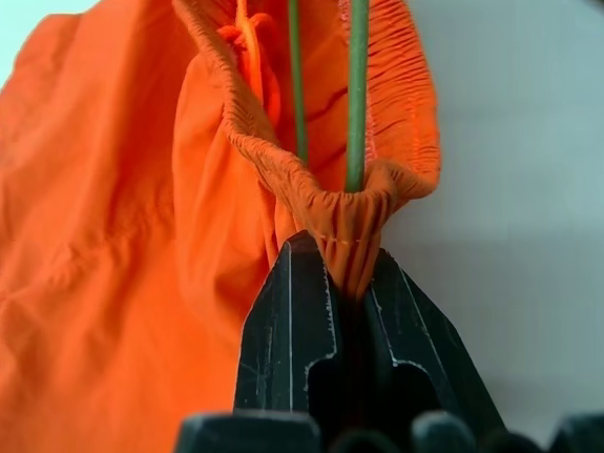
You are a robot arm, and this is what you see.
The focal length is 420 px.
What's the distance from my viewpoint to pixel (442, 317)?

2.6 inches

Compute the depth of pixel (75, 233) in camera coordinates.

7.9 inches

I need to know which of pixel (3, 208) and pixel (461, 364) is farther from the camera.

pixel (3, 208)

